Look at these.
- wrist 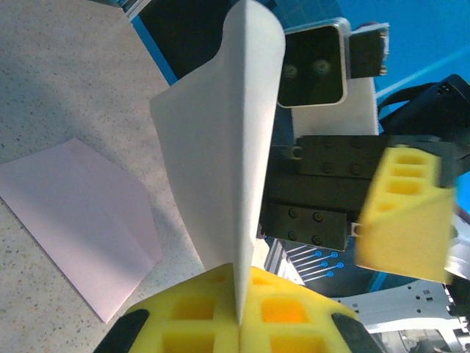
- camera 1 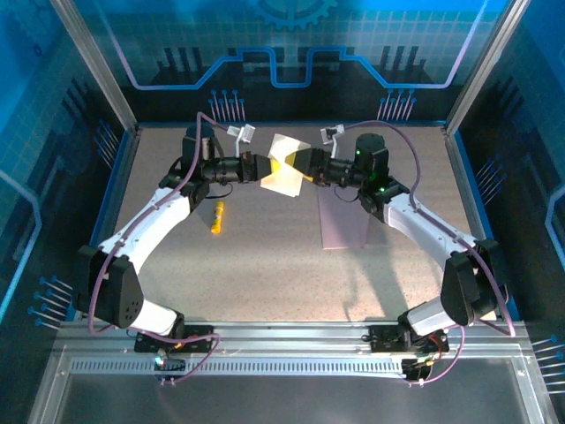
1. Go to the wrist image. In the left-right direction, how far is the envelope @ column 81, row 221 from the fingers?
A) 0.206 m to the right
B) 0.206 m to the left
B)
